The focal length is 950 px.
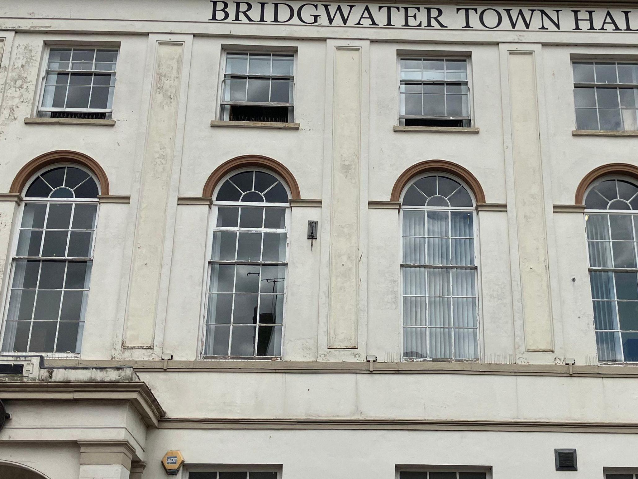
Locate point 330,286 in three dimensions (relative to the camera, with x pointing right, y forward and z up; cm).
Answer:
(18, 1474, -73)

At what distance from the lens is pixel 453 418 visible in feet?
45.4

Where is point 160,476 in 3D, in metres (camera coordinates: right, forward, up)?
(-2.22, 13.63, -3.34)

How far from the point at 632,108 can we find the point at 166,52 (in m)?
8.19

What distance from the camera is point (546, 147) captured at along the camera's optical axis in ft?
51.2

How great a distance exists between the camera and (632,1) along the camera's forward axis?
54.3ft

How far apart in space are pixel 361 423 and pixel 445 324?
2103 mm

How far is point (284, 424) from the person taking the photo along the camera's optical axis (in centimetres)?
1389

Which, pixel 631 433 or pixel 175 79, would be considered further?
pixel 175 79

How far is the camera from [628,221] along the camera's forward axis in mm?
15265

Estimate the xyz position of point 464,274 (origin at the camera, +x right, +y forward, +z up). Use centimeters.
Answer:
(234, 1502, -56)

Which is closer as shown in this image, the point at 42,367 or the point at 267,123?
the point at 42,367

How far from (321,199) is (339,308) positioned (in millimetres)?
1899

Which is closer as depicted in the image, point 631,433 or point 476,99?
point 631,433

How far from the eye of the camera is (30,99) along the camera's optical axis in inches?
642

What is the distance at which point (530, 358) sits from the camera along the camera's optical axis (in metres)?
14.2

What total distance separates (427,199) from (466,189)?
0.68 metres

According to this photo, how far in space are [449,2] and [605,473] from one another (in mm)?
8536

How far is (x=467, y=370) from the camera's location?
14095mm

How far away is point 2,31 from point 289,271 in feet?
22.0

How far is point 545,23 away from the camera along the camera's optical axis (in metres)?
16.6
